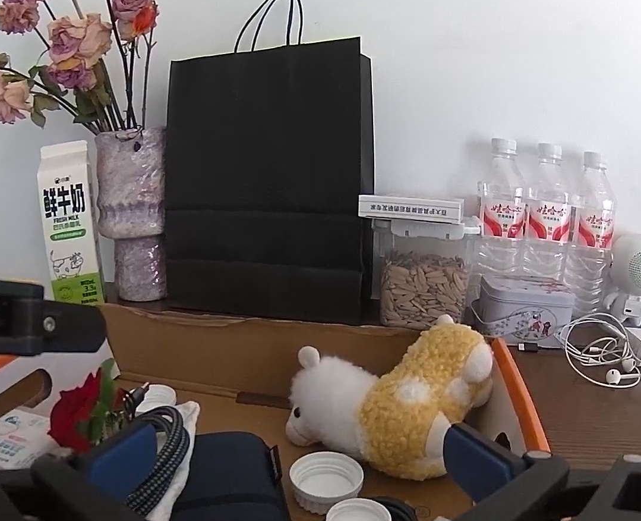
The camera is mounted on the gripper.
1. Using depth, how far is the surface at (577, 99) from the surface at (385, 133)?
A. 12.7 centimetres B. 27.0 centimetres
B. 27.0 centimetres
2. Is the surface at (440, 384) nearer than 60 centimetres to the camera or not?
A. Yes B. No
A. Yes
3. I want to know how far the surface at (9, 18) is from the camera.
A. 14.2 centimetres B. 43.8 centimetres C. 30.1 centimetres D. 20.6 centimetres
B. 43.8 centimetres
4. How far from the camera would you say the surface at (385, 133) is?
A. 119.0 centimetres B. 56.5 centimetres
B. 56.5 centimetres
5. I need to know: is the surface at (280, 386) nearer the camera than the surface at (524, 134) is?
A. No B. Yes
B. Yes
